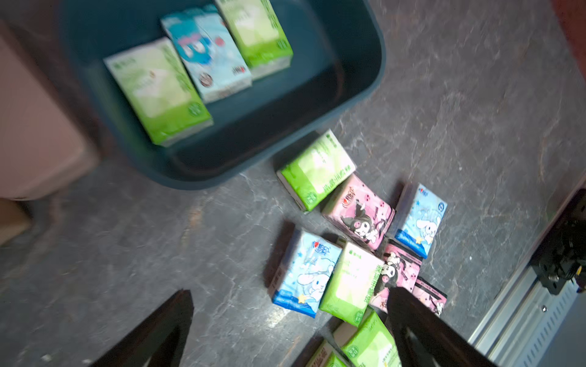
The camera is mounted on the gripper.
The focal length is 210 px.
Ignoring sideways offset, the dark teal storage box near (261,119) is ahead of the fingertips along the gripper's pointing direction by 17.1 cm.
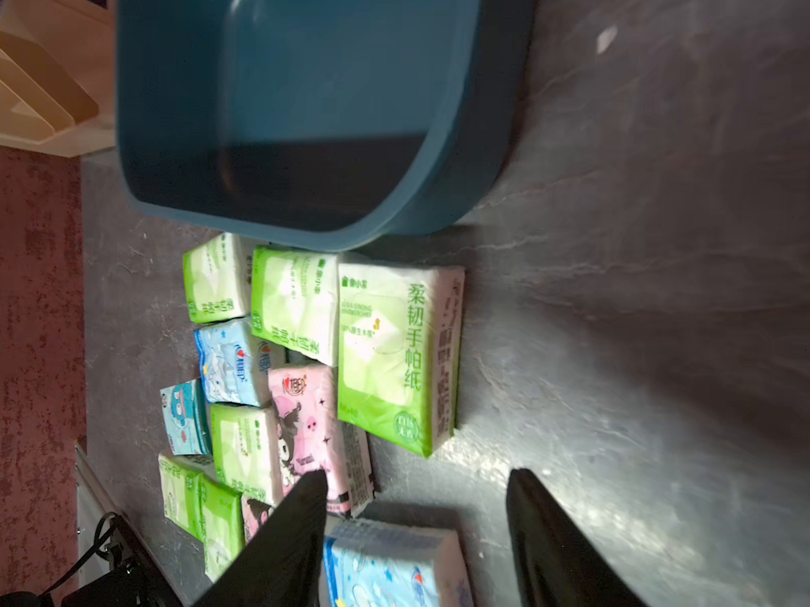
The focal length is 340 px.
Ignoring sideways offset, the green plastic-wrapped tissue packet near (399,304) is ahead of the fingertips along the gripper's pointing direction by 6.4 cm.
